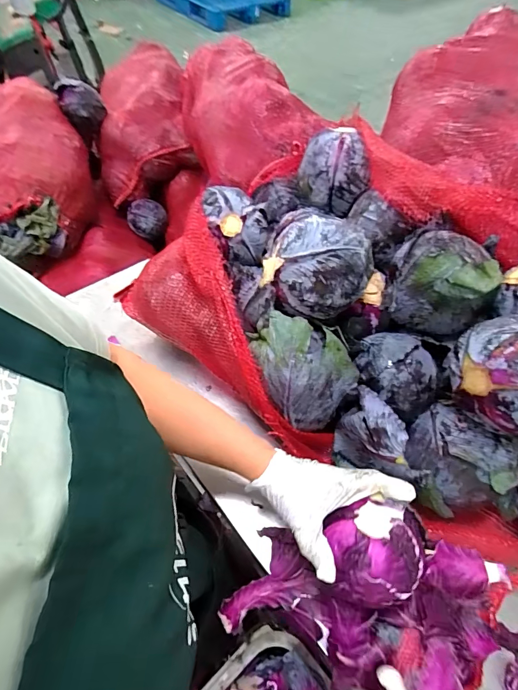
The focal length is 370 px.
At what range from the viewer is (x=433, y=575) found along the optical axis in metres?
0.366

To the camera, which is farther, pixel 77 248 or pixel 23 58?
pixel 23 58

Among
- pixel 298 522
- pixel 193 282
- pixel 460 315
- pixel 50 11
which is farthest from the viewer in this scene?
pixel 50 11

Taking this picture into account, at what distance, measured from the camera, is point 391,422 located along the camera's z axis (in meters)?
0.416

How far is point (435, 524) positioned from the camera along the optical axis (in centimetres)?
44.7

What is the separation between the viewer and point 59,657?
17.3cm

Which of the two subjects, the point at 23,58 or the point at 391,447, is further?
the point at 23,58

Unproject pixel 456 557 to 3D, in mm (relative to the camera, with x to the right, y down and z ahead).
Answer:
(224, 241, 386)

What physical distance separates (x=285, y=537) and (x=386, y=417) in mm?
206

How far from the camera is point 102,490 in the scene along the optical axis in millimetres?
219

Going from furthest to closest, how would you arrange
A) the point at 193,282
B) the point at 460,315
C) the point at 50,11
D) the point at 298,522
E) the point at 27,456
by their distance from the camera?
the point at 50,11, the point at 193,282, the point at 460,315, the point at 298,522, the point at 27,456

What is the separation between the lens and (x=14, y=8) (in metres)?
1.882

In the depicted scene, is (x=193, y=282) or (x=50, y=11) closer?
(x=193, y=282)

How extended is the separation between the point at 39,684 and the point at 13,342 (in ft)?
0.559

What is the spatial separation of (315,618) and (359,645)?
0.055 meters

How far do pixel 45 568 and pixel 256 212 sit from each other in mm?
494

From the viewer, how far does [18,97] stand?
3.778 feet

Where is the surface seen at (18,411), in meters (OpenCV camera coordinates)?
(-0.130, 0.038, 0.210)

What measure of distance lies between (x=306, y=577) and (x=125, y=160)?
4.151 ft

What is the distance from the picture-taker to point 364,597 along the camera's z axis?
1.128 feet

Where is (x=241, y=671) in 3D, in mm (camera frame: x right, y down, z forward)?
(-28, 532, 559)

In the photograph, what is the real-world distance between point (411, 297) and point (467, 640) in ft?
1.338

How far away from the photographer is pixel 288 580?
43.0cm
